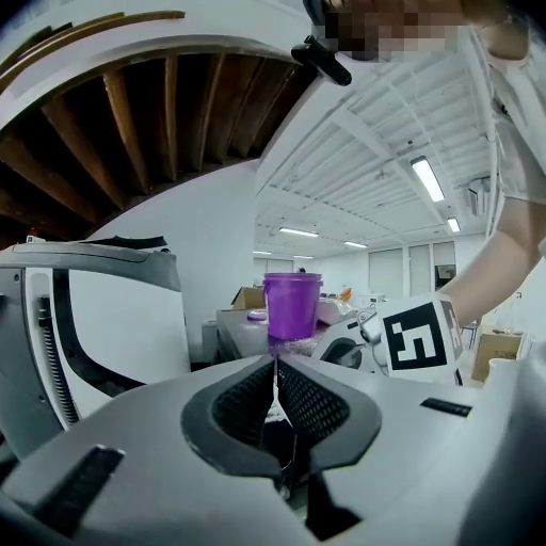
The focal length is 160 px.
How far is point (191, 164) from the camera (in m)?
1.255
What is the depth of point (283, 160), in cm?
160.6
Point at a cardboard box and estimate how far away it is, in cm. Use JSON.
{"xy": [249, 296], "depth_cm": 125.6}
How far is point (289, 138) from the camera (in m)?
1.272
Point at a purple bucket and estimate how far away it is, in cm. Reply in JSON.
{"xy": [292, 305], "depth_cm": 37.0}
